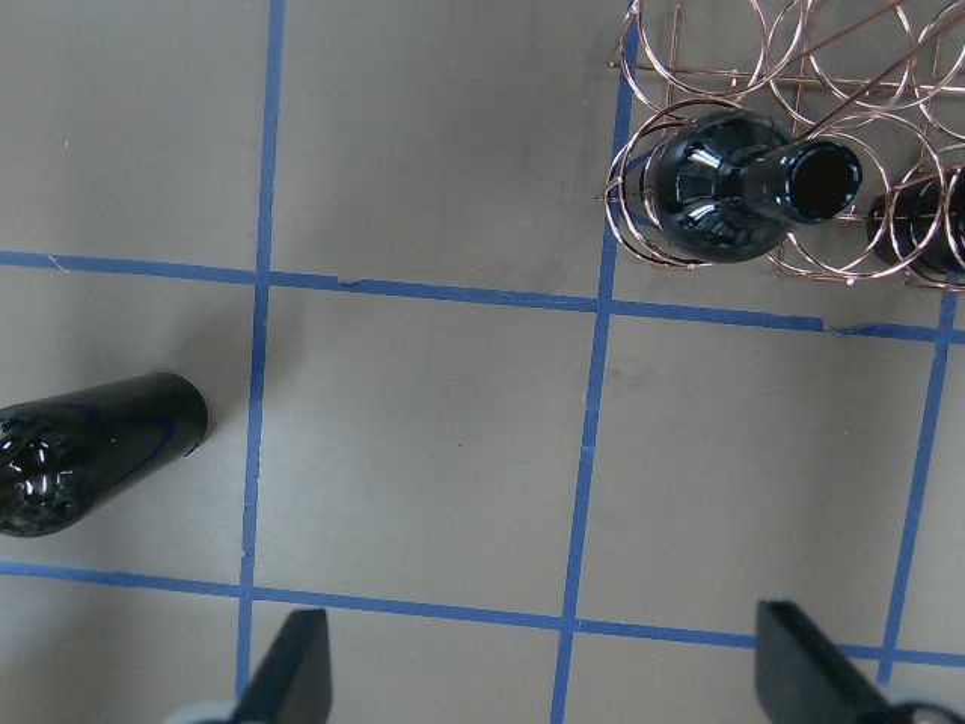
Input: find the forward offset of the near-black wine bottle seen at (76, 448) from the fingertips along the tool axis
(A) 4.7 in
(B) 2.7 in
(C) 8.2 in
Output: (C)
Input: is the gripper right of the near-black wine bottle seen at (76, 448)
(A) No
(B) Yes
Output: (B)
